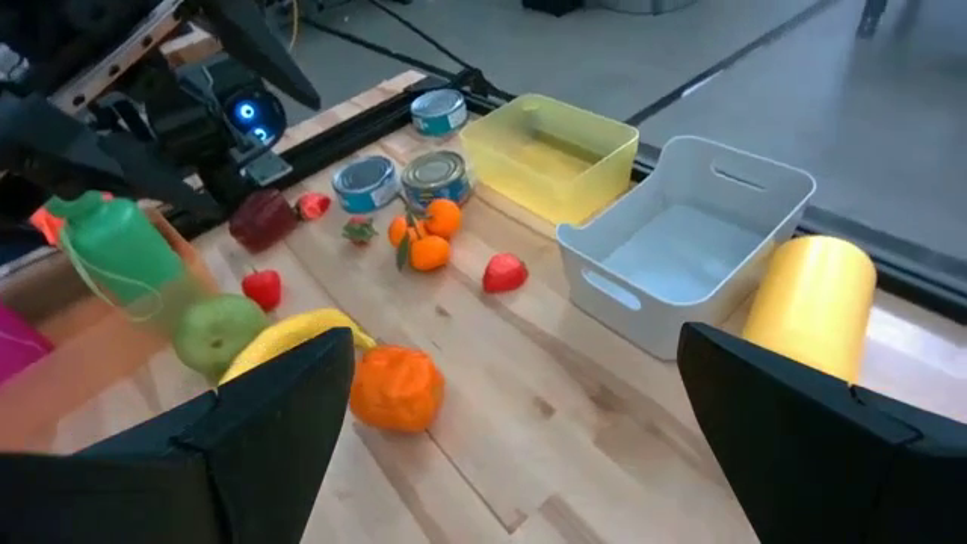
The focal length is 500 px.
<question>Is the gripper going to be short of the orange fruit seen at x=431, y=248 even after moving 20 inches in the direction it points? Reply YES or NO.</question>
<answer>NO</answer>
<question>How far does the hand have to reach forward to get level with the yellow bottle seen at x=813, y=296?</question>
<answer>8.4 inches</answer>
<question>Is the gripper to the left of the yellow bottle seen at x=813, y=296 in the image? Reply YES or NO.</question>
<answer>YES</answer>
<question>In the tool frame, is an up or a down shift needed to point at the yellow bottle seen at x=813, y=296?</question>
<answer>Down</answer>
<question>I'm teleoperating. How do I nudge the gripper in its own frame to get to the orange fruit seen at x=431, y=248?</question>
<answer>Left: 2.5 inches, down: 4.1 inches, forward: 15.3 inches</answer>
